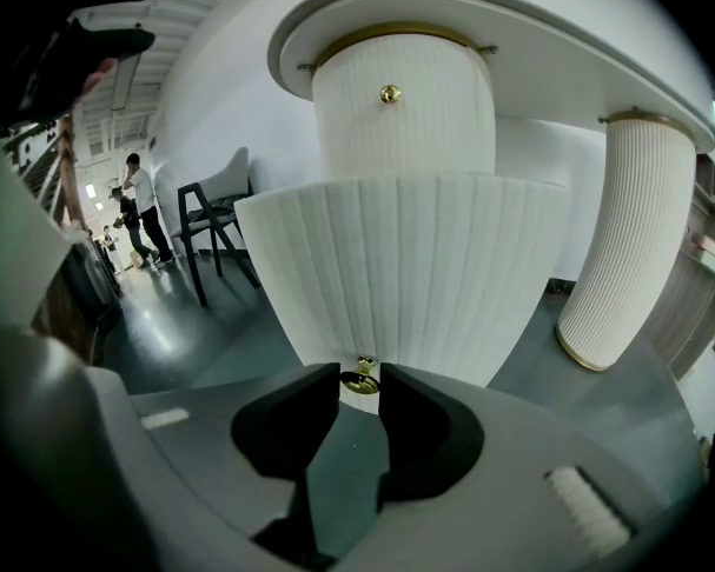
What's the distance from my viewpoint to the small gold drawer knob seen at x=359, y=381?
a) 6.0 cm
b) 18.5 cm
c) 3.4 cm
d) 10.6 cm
d
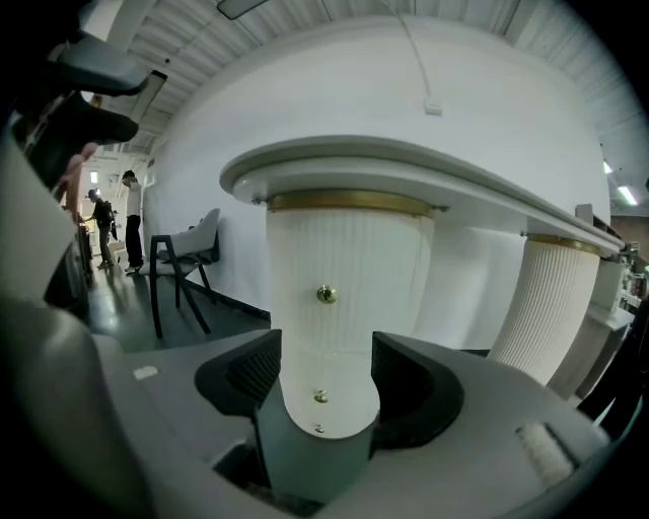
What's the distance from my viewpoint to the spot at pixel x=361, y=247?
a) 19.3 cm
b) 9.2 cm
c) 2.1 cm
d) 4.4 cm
a
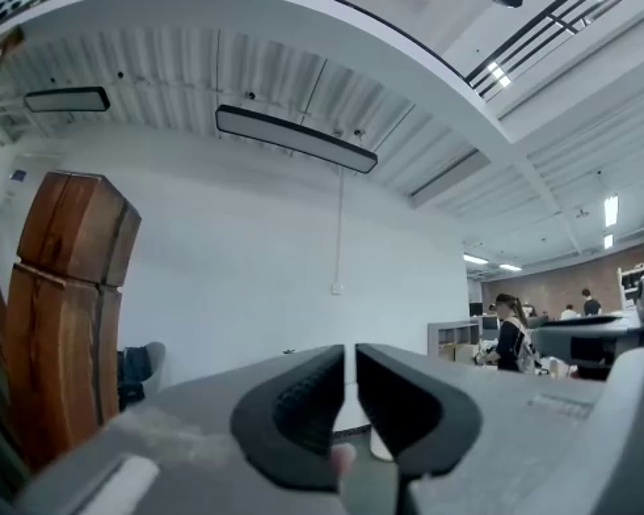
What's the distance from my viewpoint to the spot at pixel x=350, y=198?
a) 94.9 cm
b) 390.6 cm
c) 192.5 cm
c
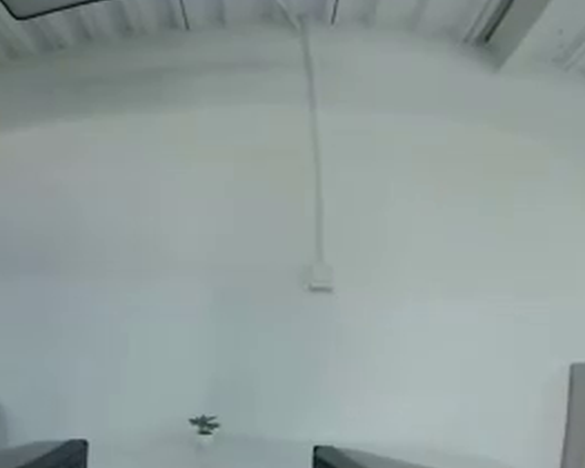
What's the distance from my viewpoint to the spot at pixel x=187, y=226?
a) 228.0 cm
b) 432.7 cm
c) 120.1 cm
c
